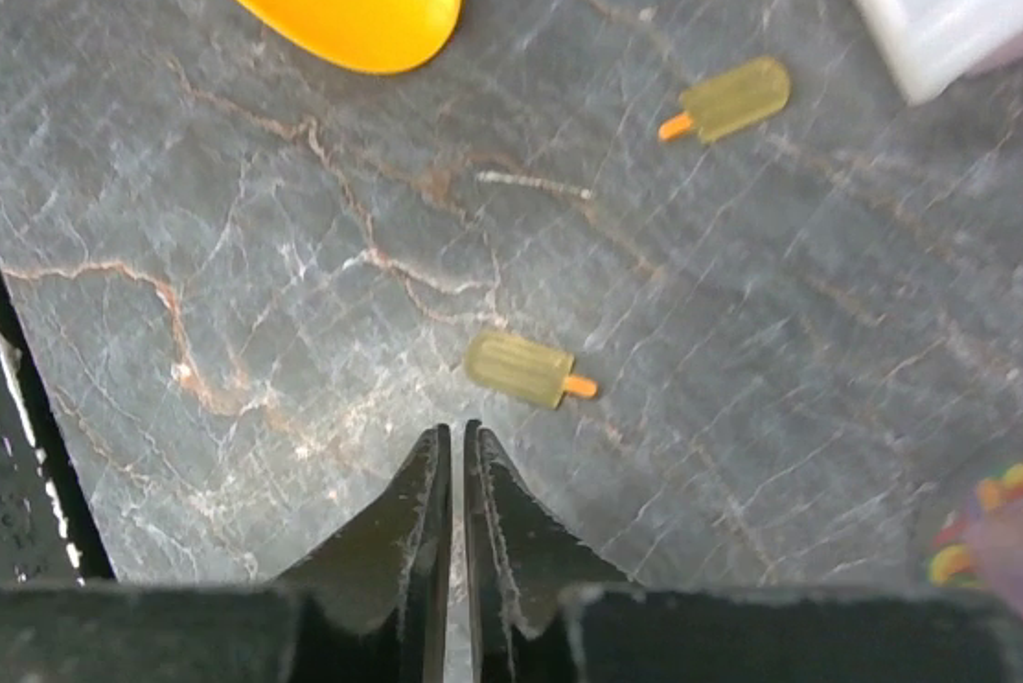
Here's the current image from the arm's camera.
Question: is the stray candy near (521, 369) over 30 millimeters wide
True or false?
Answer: false

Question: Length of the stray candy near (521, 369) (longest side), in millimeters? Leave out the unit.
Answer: 37

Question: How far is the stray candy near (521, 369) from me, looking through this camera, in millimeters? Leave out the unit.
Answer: 212

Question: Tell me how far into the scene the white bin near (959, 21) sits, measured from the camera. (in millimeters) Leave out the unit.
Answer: 167

